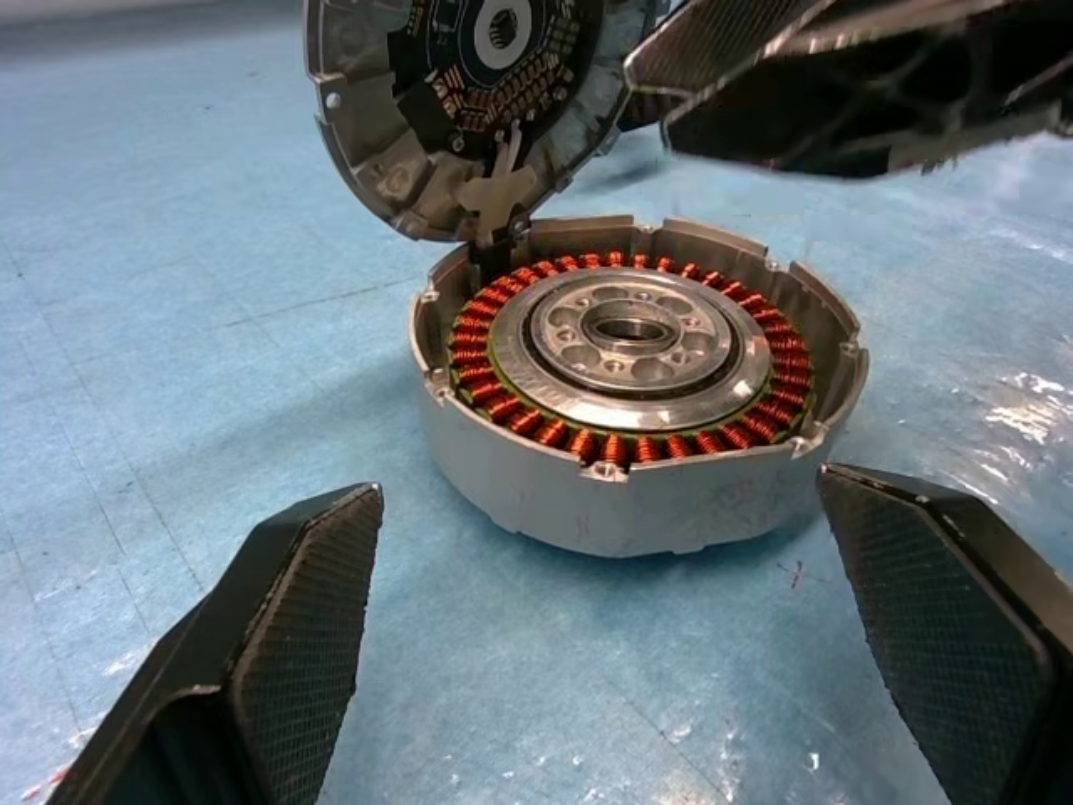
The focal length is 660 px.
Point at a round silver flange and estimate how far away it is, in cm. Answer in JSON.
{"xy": [612, 347], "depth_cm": 13.9}
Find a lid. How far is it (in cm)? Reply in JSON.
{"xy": [463, 109], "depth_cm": 14.0}
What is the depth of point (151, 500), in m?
0.140
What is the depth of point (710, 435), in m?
0.123
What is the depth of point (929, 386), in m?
0.172
